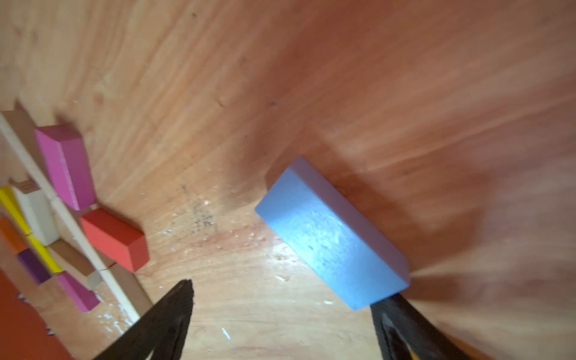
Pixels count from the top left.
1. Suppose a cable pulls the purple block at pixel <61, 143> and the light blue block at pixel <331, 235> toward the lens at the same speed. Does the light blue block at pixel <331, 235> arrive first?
yes
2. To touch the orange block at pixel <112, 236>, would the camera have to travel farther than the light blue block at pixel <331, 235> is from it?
yes
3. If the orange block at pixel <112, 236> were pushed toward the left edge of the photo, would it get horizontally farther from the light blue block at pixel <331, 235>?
yes
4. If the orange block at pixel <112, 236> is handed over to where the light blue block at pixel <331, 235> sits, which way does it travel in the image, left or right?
right
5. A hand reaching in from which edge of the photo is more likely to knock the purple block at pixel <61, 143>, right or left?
left
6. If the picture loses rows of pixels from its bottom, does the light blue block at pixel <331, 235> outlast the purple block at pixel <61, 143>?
no
